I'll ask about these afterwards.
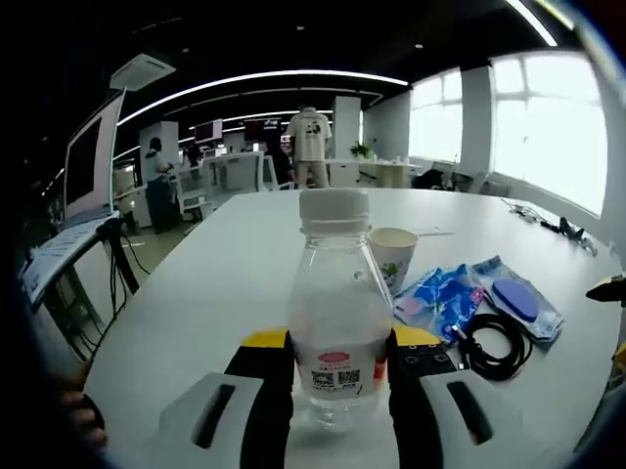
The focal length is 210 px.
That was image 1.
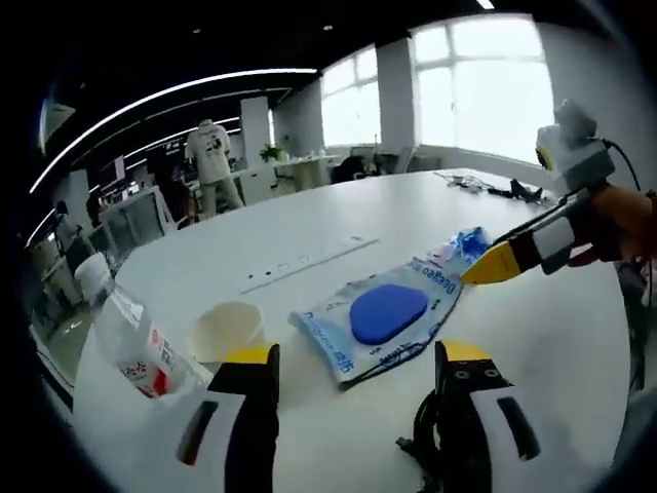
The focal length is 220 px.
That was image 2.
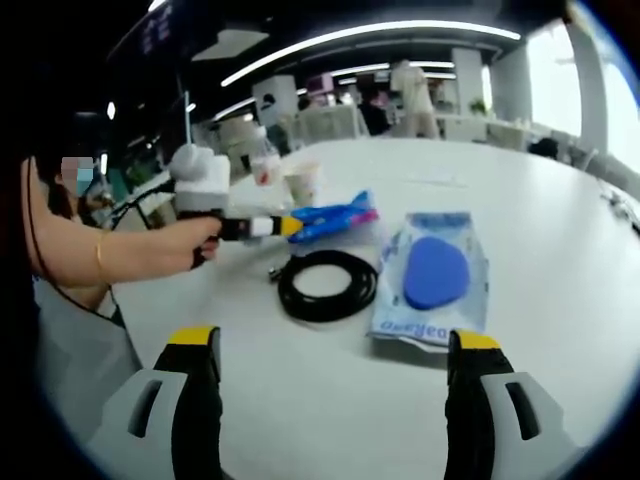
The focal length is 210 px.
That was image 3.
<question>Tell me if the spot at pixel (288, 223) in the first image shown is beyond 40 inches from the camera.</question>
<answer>no</answer>
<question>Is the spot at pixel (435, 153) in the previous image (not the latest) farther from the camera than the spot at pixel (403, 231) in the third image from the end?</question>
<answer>yes</answer>
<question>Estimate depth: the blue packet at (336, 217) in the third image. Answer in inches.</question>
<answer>~12.1 inches</answer>
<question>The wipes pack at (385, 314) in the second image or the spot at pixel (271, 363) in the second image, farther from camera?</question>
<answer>the wipes pack at (385, 314) in the second image</answer>
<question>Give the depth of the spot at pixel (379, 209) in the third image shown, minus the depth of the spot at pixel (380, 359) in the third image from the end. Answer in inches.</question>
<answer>10.9 inches</answer>
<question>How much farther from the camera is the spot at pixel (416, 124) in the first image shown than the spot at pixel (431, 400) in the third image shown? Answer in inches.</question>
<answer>137.8 inches</answer>
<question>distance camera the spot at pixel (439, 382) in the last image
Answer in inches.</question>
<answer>~4.9 inches</answer>
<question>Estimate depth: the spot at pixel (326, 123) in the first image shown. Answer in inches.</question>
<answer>~91.9 inches</answer>
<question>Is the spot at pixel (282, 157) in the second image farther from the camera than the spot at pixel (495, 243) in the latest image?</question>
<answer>yes</answer>
